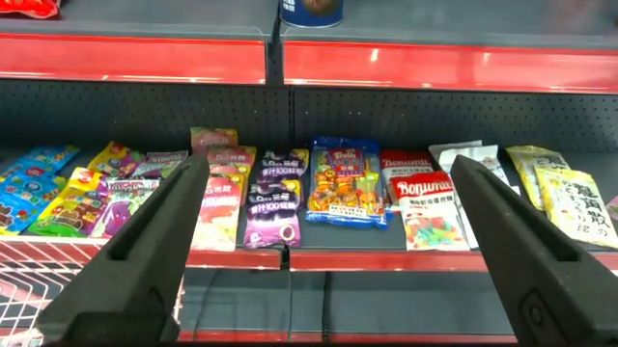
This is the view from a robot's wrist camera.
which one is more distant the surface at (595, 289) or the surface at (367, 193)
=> the surface at (367, 193)
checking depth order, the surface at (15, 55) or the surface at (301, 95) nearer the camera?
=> the surface at (15, 55)
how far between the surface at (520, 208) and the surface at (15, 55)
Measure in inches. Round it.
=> roughly 17 in
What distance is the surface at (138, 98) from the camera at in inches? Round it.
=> roughly 27 in
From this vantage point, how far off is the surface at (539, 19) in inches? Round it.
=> roughly 13 in
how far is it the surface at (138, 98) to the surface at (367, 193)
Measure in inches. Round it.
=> roughly 21 in
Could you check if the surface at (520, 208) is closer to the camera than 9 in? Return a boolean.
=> true
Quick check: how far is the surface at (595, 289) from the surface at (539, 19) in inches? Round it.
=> roughly 15 in
